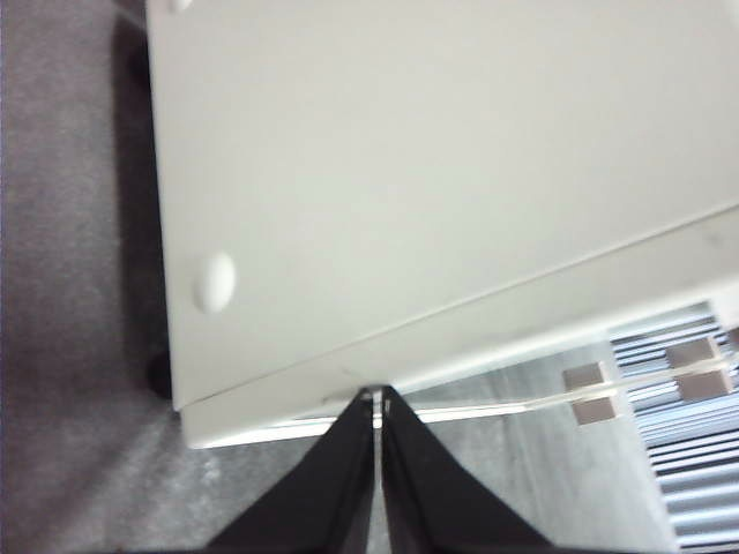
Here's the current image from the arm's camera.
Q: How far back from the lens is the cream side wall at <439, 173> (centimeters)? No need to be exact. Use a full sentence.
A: Relative to the camera, the cream side wall at <439, 173> sits at a depth of 13 centimeters.
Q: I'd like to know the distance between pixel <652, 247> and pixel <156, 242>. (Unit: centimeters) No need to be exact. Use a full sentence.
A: Pixel <652, 247> and pixel <156, 242> are 19 centimeters apart.
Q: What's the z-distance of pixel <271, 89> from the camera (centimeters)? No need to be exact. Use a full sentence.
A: From where the picture was taken, pixel <271, 89> is about 17 centimeters away.
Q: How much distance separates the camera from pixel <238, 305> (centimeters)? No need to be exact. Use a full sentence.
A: The range from the camera to pixel <238, 305> is 16 centimeters.
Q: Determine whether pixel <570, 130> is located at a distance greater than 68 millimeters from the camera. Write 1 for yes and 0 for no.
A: 1
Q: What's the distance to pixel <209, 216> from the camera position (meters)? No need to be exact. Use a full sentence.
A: Pixel <209, 216> has a depth from the camera of 0.17 meters.
